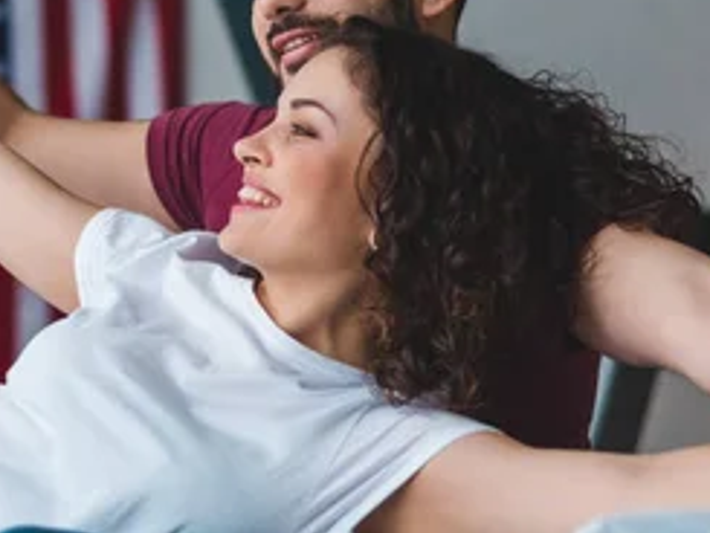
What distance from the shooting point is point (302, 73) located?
5.63 feet

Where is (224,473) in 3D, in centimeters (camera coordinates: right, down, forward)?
(-9, 15, 144)

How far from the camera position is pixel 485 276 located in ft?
5.29

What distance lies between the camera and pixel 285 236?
158cm

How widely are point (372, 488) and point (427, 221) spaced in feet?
0.77

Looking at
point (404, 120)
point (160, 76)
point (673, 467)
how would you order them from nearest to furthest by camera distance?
point (673, 467)
point (404, 120)
point (160, 76)

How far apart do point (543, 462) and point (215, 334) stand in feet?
1.00

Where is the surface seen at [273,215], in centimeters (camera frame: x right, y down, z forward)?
(-6, -4, 159)

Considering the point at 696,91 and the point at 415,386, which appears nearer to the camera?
the point at 415,386

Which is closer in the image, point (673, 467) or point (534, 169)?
point (673, 467)

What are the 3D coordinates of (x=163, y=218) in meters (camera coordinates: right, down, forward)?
(-0.22, -0.05, 2.35)

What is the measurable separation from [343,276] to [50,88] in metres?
3.25

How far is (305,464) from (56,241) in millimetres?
407

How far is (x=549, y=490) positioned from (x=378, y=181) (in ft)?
1.08

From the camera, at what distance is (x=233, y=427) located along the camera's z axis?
147 centimetres

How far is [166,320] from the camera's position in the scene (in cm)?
162

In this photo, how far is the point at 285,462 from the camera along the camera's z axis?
4.77 feet

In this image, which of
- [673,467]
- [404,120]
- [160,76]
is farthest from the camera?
[160,76]

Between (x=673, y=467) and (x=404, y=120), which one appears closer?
(x=673, y=467)

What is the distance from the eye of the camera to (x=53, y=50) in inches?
188

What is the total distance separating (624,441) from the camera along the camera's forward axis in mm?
3871

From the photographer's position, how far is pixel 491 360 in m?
1.64

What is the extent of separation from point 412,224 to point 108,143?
80cm
